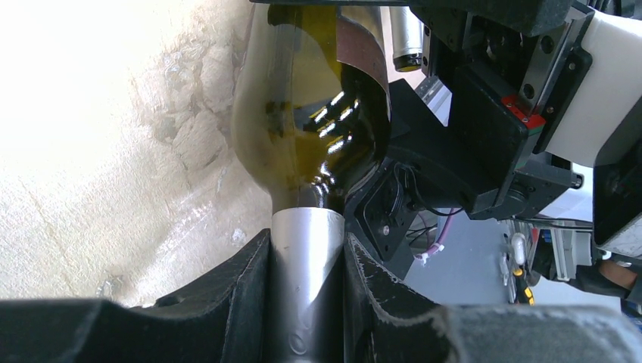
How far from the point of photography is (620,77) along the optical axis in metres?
0.106

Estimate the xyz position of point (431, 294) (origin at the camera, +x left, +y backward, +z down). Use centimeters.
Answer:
(-13.4, -41.2, 14.1)

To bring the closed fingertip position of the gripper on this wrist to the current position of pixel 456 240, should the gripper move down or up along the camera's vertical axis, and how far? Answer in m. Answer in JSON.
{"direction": "down", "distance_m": 0.060}

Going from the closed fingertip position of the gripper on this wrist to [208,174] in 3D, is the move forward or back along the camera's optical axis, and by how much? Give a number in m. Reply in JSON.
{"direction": "forward", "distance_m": 0.055}

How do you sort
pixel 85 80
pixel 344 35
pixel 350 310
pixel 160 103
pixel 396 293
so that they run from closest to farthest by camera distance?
pixel 396 293, pixel 350 310, pixel 344 35, pixel 85 80, pixel 160 103

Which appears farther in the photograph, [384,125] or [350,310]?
[384,125]

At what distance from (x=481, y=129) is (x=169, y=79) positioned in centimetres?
17.1

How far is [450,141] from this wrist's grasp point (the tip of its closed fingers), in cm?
9.3

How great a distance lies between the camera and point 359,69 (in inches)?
5.16

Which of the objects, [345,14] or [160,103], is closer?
[345,14]

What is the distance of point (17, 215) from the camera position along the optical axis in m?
0.138

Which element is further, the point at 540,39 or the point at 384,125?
the point at 384,125

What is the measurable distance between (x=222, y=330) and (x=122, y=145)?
0.137 meters

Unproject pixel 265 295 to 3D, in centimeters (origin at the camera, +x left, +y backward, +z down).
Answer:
(2.2, -12.1, 4.2)

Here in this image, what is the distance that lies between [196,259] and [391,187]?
210 millimetres

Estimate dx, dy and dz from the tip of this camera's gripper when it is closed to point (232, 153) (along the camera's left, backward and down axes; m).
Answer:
(0.054, -0.068, -0.044)

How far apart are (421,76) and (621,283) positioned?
1.197m

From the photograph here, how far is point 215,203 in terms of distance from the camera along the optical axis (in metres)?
0.206

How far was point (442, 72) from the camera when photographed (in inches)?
7.66

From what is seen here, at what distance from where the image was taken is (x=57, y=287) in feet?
0.481

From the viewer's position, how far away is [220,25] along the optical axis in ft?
0.698

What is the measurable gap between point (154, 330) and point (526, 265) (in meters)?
0.864

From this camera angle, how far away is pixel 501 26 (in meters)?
0.137

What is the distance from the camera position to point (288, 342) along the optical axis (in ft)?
0.337

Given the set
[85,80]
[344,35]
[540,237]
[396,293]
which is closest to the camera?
[396,293]

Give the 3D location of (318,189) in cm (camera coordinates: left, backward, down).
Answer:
(0.3, -12.3, 0.2)

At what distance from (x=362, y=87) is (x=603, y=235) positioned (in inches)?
3.89
